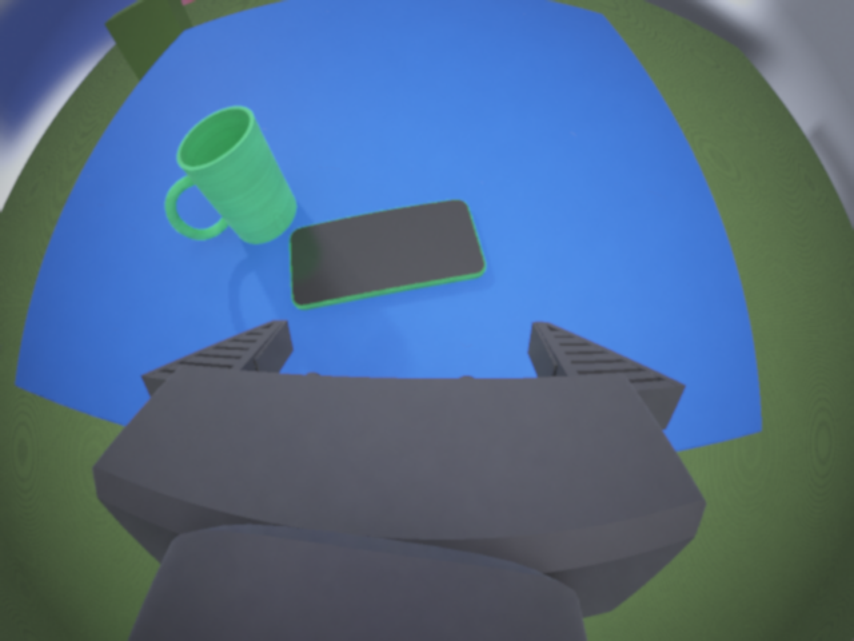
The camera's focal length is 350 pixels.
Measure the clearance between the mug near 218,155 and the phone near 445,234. 1.2 centimetres
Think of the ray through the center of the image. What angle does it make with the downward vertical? 17°
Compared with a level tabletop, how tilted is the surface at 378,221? 0°
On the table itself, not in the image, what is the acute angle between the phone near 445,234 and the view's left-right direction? 11°
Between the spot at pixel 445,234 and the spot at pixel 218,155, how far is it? 20.8 centimetres
